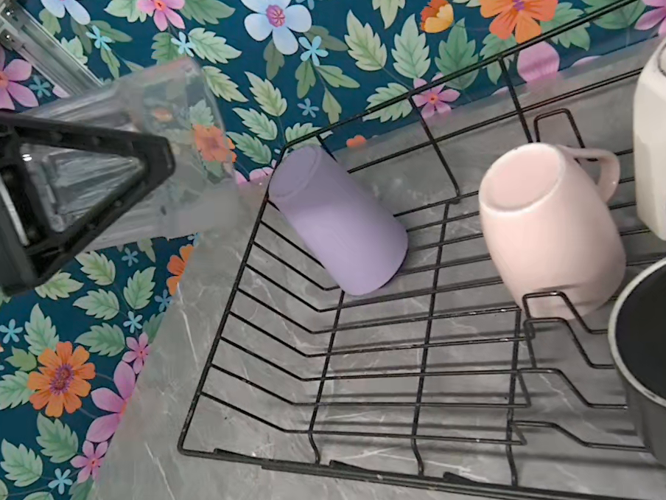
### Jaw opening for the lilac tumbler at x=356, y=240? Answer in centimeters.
7.1

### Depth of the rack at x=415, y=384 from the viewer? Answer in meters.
0.447

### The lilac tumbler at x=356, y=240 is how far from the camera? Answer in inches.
17.9

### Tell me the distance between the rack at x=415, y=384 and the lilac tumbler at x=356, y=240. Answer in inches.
5.3

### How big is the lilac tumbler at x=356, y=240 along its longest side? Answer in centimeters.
14.4

